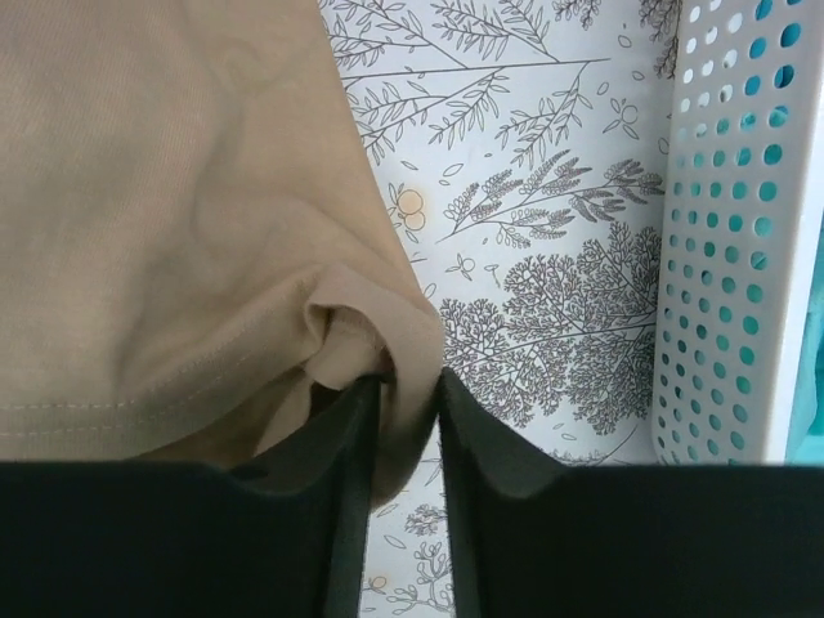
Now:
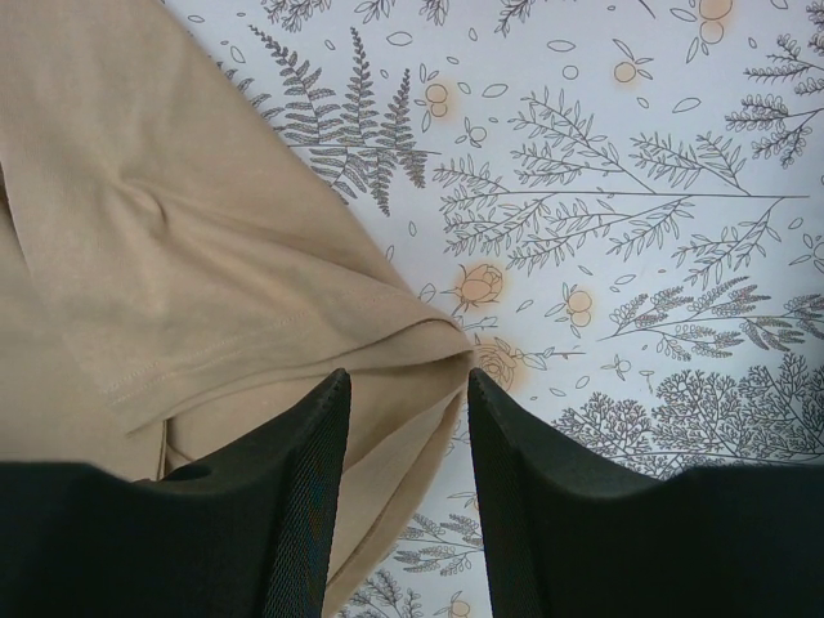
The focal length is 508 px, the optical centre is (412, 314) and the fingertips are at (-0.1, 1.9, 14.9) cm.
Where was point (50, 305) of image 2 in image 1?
out of view
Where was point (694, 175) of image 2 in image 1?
[503, 44]
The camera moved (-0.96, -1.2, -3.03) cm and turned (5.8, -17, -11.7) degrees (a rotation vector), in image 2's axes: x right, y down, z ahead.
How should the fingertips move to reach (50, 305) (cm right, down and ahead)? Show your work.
In image 1: out of view, so can't triangulate
Estimated depth ≈ 21.0 cm
Right of the camera ≈ -15.2 cm
Down from the camera ≈ -0.4 cm
Offset = (right, down, depth) − fingertips = (-15.2, -0.4, 21.0) − (-0.1, 1.9, 14.9) = (-15.1, -2.3, 6.1) cm
Between the fingers? no
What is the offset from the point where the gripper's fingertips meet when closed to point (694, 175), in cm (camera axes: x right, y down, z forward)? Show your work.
In image 1: (503, 44)
Lens distortion: small
With the camera's turn undone = (503, 44) rotated by (-5.8, 17, 11.7) degrees = (717, 120)
Disparity in y = 120 − 175 = -55 px
Pixels from centre = 120 − 314 = -194 px
Depth = (focal length × move down − pixels from centre × move ahead) / disparity = (508 × (-1.2) − (-194) × (-3.03)) / (-55) = (-609.6 − 587.82) / (-55) = -1197.42 / (-55) = 21.8 cm
Right of the camera ≈ 12.3 cm
Down from the camera ≈ -6.0 cm
Offset = (right, down, depth) − fingertips = (12.3, -6.0, 21.8) − (-0.1, 1.9, 14.9) = (12.4, -7.9, 6.9) cm
Between the fingers? no
